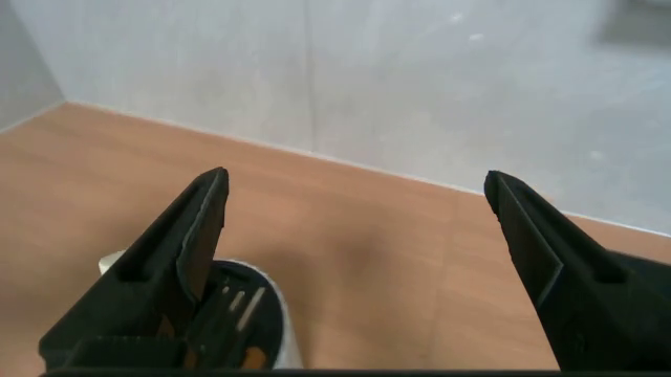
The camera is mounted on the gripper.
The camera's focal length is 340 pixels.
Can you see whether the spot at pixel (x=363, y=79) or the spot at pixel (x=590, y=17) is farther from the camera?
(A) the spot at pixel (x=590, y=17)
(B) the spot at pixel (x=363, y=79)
(B) the spot at pixel (x=363, y=79)

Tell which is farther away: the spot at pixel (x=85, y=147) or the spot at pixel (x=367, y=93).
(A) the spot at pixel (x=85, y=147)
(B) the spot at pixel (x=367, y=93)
(A) the spot at pixel (x=85, y=147)

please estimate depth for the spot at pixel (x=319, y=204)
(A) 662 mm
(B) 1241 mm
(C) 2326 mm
(A) 662 mm

